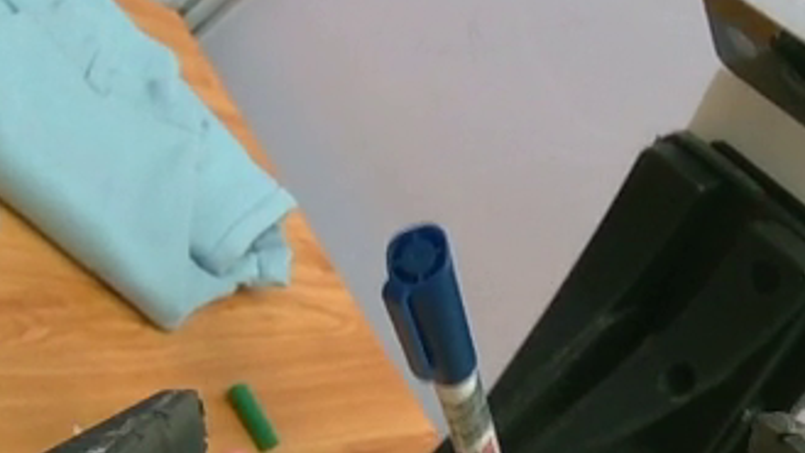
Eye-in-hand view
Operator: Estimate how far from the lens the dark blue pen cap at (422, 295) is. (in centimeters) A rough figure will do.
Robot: 17 cm or so.
